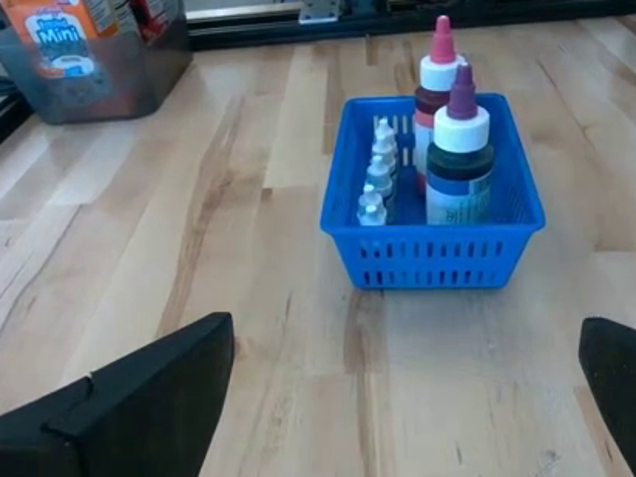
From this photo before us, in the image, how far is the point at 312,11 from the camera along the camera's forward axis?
0.653m

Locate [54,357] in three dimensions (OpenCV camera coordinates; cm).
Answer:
(-14.6, 6.7, 29.1)

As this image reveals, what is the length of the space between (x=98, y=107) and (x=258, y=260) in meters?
0.285

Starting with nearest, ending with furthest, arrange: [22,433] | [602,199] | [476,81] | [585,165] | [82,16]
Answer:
[22,433]
[602,199]
[585,165]
[82,16]
[476,81]

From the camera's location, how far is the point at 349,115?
0.349 m

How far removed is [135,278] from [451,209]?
206 mm

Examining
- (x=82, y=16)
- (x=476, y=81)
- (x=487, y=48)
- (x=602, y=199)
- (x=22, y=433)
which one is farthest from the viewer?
(x=487, y=48)

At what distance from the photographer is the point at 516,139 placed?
294mm

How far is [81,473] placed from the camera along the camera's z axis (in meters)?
0.061

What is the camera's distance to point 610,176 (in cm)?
34.9

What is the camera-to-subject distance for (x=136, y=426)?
0.072m

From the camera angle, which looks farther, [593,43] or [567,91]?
[593,43]

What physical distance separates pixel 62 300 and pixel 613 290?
0.332 m

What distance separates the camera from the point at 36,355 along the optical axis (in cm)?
29.4

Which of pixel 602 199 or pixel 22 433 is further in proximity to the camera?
pixel 602 199

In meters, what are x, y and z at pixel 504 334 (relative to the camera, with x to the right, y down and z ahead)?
(0.100, 0.051, 0.258)

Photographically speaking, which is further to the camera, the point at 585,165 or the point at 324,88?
the point at 324,88

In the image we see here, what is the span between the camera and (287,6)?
698mm

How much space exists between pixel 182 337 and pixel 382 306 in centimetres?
20.2

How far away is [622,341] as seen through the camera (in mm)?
87

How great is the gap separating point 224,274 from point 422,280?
126mm

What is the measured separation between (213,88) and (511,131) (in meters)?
0.358

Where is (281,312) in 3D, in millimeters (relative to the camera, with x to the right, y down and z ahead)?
(-20, 43, 293)
